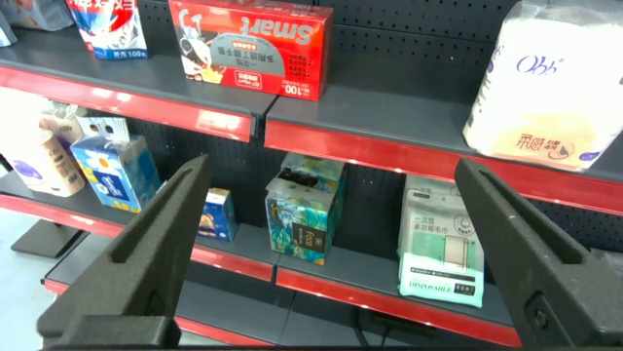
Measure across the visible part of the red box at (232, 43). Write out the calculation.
Real span: about 22.7 cm
Endpoints: (178, 38), (327, 54)
Apparent span = sqrt((327 - 178)^2 + (54 - 38)^2) = 150 px
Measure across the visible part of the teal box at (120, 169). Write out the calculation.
Real span: about 14.9 cm
Endpoints: (92, 185), (149, 154)
Apparent span = sqrt((149 - 92)^2 + (185 - 154)^2) = 65 px
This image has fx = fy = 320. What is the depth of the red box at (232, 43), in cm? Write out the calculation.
Depth = focal length * real span / apparent span = 320 * 22.7 / 150 = 48.4 cm
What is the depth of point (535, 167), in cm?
40.3
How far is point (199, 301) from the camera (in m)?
0.95
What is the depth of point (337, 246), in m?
0.75
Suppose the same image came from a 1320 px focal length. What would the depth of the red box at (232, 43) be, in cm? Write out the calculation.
Depth = focal length * real span / apparent span = 1320 * 22.7 / 150 = 199.8 cm
